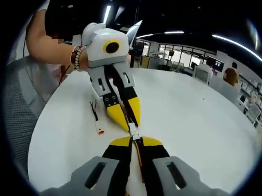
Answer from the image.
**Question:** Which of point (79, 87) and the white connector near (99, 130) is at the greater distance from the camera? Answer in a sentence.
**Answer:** Point (79, 87) is more distant.

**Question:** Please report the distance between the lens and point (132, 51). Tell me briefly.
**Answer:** Roughly 64.8 centimeters.

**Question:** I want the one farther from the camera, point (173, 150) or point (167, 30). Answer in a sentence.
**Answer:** I think point (167, 30).

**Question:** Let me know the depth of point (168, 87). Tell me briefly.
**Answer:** About 35.5 centimeters.

